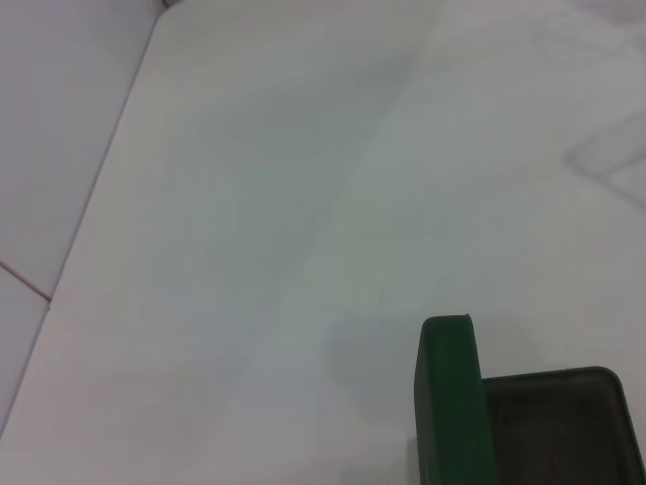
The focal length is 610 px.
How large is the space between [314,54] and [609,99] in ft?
0.788

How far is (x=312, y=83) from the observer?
0.491m

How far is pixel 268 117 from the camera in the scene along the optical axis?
48.7 cm

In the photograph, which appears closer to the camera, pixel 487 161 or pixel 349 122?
pixel 487 161

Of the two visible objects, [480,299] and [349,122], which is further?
[349,122]

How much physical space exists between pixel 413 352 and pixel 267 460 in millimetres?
93

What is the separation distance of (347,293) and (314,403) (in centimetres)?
6.7

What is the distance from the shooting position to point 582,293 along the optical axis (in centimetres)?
30.1

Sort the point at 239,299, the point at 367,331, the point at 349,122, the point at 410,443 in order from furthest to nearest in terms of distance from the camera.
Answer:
the point at 349,122 > the point at 239,299 > the point at 367,331 > the point at 410,443

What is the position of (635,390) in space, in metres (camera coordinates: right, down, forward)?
(0.137, 0.063, 0.267)

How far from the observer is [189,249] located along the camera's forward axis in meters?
0.433

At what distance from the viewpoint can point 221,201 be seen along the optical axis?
17.71 inches

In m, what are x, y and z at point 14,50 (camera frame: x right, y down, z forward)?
(-0.226, -0.146, 0.466)

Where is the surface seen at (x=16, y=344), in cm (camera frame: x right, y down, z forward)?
(-20.2, 6.7, 41.9)

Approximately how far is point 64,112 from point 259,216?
20.5cm

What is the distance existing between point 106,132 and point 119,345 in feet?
0.755

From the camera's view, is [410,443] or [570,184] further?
[570,184]

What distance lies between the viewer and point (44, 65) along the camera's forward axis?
0.493 m

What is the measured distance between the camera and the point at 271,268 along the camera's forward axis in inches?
15.43

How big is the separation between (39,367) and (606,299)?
13.87 inches

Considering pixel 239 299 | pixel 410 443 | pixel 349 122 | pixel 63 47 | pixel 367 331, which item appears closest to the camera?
pixel 410 443

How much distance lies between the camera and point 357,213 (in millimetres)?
391

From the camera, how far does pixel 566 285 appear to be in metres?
0.307
